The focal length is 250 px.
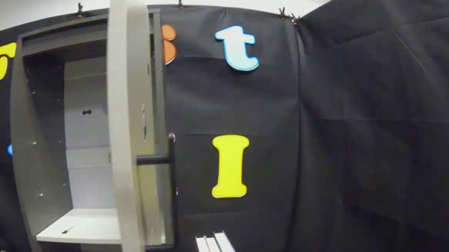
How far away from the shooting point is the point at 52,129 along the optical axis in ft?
2.141

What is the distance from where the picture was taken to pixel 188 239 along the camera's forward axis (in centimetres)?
98.1

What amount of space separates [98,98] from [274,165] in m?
0.792

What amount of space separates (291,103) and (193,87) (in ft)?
1.496

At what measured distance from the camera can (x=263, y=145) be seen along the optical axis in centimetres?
111.0

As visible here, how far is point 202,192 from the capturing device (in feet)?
3.358

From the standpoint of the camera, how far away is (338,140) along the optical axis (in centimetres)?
96.8

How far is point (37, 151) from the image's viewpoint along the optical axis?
544 millimetres

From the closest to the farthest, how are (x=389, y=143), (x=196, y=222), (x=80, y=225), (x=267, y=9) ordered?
1. (x=80, y=225)
2. (x=389, y=143)
3. (x=196, y=222)
4. (x=267, y=9)

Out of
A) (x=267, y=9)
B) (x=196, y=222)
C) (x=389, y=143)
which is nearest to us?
(x=389, y=143)

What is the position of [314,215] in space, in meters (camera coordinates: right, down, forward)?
(0.426, 0.441, 1.040)

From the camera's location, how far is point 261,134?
1112 millimetres

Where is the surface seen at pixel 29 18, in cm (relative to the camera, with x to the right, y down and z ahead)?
(-87.1, -68.6, 85.4)

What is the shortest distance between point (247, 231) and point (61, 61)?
1108 mm

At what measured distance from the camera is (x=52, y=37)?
50.3cm

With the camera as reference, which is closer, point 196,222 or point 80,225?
point 80,225

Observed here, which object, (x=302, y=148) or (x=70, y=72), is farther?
(x=302, y=148)

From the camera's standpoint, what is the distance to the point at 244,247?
104.7 centimetres

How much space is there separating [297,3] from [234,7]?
38.4 cm

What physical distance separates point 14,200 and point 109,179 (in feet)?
1.647

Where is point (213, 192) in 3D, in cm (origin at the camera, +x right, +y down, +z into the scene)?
(-4.2, 32.2, 103.6)

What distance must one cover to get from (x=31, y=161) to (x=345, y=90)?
109.9cm
